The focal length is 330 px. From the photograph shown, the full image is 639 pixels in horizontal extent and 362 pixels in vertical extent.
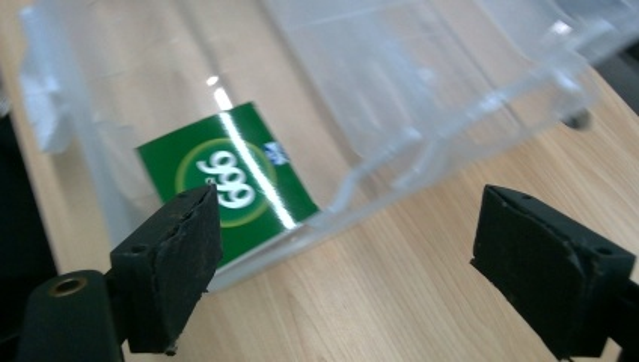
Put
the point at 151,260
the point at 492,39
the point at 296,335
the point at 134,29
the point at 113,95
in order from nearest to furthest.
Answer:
the point at 151,260 < the point at 296,335 < the point at 113,95 < the point at 134,29 < the point at 492,39

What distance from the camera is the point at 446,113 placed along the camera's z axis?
1.134 ft

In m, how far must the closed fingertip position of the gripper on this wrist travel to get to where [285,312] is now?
0.160

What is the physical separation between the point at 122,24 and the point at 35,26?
0.229 ft

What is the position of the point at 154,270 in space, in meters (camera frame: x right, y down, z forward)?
(-0.032, 0.017, 0.063)

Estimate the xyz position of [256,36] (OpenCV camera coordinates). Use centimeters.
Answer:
(-6.4, -14.9, 33.9)

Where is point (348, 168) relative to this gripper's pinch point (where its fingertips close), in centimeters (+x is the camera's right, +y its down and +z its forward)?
(1.8, -1.8, 18.5)

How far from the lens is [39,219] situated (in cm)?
25.1

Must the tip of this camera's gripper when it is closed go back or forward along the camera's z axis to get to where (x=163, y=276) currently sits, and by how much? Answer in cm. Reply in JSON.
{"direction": "back", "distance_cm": 4.7}

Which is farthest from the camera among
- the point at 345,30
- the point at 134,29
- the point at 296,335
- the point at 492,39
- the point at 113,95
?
the point at 492,39

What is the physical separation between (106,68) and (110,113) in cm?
4.9

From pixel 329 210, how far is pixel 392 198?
0.061 meters

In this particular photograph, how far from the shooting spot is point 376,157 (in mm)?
307

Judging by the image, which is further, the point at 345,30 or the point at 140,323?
the point at 345,30

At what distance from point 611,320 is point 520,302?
0.018 m

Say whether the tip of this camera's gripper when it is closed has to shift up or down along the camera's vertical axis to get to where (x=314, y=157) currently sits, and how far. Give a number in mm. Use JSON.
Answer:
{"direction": "up", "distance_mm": 27}

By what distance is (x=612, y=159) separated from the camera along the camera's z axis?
366 millimetres

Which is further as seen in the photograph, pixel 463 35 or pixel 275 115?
pixel 463 35

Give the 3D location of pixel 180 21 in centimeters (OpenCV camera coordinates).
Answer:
(-14.0, -16.0, 32.8)

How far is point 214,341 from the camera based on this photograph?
0.734 ft

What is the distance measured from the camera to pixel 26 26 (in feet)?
0.958

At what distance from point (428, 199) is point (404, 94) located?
118 millimetres

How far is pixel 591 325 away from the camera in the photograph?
6.5 cm

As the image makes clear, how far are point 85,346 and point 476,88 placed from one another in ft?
1.336

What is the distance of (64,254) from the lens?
227mm

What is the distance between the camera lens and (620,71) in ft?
1.432
